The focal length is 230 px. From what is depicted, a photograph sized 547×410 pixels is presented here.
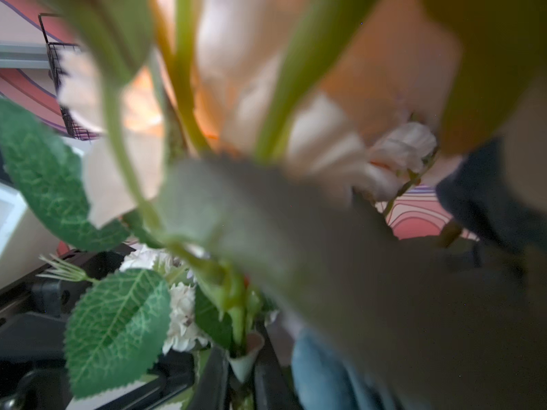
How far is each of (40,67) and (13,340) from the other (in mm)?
456

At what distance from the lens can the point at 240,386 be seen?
0.232ft

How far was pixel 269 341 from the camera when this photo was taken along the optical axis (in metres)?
0.083

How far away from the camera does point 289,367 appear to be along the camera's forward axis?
0.273 ft

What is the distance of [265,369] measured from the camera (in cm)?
6.8

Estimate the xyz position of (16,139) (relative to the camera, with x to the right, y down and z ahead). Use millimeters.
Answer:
(-90, -22, 69)

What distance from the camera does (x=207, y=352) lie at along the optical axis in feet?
0.301

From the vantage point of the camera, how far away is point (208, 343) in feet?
0.350

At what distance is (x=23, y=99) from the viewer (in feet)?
1.118

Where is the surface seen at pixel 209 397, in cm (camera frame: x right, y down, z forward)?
(-1.7, 4.7, 5.8)

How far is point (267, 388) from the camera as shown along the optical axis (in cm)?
6.2

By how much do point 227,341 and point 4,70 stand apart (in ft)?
1.756

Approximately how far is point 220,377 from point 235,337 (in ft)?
0.049

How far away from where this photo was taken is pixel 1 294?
9.5 cm

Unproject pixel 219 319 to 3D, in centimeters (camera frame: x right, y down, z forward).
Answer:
(-2.0, 3.9, 8.2)

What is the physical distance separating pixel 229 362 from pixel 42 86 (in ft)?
1.757
